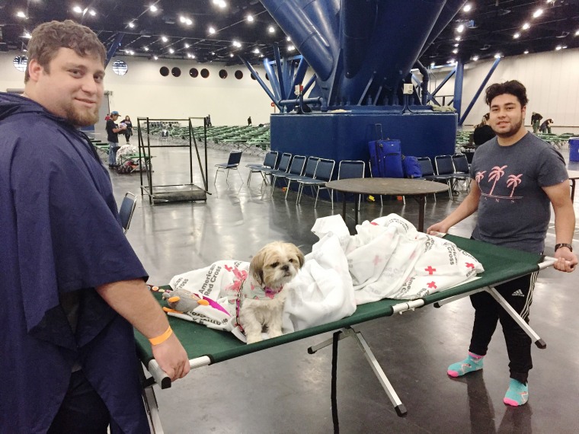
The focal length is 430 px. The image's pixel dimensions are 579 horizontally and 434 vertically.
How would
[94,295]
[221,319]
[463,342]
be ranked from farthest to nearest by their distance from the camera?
[463,342] → [221,319] → [94,295]

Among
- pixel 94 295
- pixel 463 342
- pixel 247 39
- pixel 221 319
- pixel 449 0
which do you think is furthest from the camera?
pixel 247 39

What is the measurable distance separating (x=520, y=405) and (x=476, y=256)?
80 centimetres

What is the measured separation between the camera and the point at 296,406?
228 cm

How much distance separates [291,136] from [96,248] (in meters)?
8.39

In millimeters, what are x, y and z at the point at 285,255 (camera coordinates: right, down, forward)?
(-16, 149, 1664)

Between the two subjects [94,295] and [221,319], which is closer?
[94,295]

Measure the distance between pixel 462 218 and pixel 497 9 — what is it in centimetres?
1424

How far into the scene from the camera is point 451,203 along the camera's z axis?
7.64 m

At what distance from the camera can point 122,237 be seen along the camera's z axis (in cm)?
104

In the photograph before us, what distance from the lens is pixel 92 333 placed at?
1.06 metres

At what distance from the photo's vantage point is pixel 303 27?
820 centimetres

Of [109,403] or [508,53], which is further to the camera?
[508,53]

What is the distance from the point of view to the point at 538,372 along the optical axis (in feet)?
8.43

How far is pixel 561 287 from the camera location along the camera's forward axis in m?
3.85

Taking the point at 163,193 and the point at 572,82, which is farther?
the point at 572,82

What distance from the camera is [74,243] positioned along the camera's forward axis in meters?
0.98

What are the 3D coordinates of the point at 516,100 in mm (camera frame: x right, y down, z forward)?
(1084, -556, 2049)

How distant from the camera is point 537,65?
2367 cm

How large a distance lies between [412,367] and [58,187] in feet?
7.67

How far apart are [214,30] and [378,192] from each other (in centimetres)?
1508

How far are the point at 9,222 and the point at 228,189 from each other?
830cm

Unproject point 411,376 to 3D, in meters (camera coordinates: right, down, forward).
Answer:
(0.72, 0.95, 2.54)
